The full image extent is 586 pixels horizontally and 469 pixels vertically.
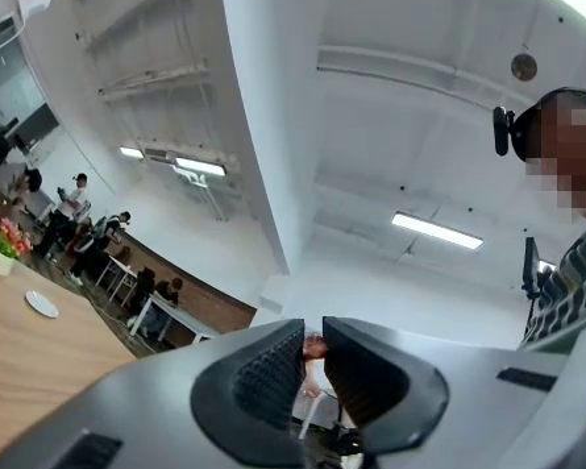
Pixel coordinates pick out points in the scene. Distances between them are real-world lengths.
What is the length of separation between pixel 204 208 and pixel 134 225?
6.659 feet

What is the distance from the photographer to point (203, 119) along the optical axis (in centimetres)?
297.2

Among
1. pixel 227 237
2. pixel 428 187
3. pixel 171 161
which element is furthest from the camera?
pixel 227 237

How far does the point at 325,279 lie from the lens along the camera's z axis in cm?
335.7

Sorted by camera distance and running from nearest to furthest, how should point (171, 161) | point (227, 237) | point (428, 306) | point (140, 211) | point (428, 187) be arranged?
point (428, 187)
point (428, 306)
point (171, 161)
point (227, 237)
point (140, 211)

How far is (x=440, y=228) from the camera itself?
2.00 meters

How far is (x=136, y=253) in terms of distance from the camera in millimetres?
4180

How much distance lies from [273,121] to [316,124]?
101.8cm

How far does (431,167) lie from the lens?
6.840ft

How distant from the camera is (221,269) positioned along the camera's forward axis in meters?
3.74

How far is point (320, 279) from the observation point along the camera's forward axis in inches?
132.56

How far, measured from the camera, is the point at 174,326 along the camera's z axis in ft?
11.14

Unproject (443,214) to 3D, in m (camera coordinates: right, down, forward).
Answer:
(2.199, -0.273, 2.462)

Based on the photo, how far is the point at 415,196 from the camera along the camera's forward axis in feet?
8.33

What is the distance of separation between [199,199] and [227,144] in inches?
78.95

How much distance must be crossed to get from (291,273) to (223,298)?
140.2 cm

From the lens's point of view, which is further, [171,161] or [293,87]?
[171,161]

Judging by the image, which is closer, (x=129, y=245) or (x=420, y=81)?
(x=420, y=81)

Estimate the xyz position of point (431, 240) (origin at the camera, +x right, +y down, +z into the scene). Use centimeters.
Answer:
(227.7, 12.9, 286.6)

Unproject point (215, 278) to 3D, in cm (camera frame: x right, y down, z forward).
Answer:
(-146.8, 84.2, 366.0)

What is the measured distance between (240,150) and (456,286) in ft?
13.28

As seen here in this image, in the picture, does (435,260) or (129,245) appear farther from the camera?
(129,245)

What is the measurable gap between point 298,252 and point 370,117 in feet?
7.38
